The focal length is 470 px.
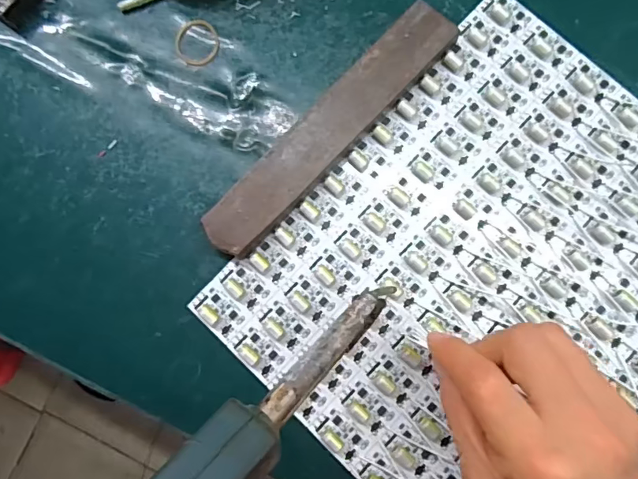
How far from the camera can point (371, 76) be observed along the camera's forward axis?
0.956 ft

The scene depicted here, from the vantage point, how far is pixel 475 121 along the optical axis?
298 millimetres

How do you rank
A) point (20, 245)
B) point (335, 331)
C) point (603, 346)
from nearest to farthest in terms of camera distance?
point (335, 331), point (603, 346), point (20, 245)

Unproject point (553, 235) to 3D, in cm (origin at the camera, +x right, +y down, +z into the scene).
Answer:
(14.4, -0.2, 29.3)

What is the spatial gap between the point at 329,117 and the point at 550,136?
0.141 m

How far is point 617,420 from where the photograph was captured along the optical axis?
0.194 m

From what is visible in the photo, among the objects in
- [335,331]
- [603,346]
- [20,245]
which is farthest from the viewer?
[20,245]

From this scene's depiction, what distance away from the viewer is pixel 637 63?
308mm

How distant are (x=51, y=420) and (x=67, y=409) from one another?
0.119ft

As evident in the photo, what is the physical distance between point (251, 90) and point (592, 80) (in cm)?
22.0

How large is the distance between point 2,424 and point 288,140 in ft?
3.522

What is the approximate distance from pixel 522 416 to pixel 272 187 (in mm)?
179

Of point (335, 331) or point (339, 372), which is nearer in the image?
point (335, 331)

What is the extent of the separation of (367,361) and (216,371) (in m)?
0.092

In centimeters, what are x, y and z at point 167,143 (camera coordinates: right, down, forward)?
(-10.0, -6.3, 31.1)

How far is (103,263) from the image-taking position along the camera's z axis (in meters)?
0.305

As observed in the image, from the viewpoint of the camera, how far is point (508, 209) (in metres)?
0.295

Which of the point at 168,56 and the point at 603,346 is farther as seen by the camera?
the point at 168,56

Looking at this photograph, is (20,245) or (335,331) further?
(20,245)

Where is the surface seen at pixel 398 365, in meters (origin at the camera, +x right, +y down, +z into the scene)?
(0.048, 0.076, 0.287)

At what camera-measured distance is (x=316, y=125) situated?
293mm

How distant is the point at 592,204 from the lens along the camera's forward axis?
29.5 cm

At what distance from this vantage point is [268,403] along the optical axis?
198 millimetres
